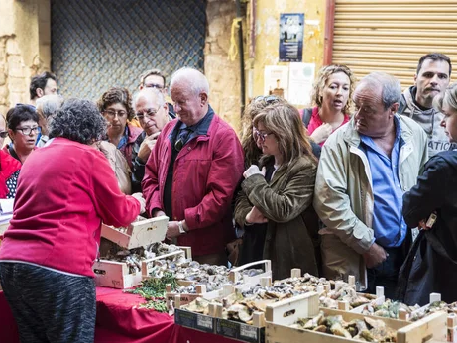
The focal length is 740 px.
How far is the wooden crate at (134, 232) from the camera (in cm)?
440.2
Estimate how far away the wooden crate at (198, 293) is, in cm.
381.4
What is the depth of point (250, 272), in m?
4.055
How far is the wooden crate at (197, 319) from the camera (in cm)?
355.1
